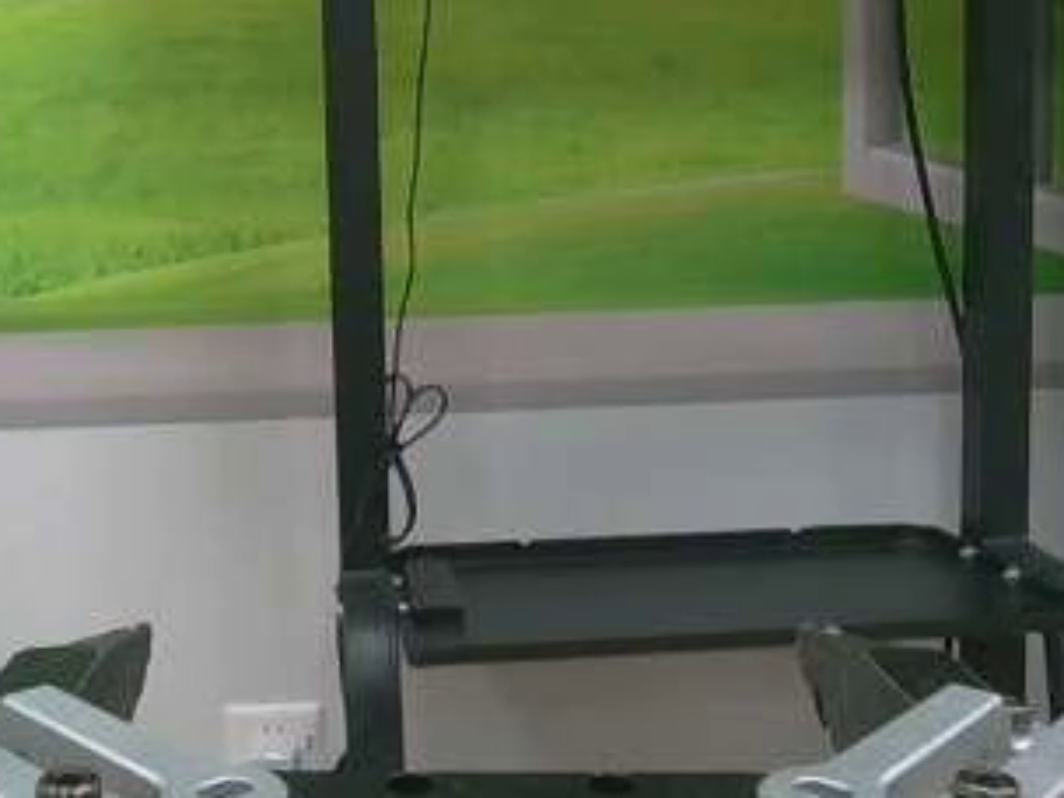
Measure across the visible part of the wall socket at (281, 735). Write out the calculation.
Real size ≈ 8.4 cm
Endpoints: (225, 735), (320, 735)
Size in the image = 320 - 225 = 95 px
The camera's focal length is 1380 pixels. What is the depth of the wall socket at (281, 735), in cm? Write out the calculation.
Distance = focal length × real size / size in the image = 1380 × 8.4 / 95 = 122.0 cm
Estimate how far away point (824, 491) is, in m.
1.22
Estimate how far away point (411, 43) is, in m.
1.17
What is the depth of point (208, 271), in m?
1.19
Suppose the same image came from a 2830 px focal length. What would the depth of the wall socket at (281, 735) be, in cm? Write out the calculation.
Distance = focal length × real size / size in the image = 2830 × 8.4 / 95 = 250.2 cm
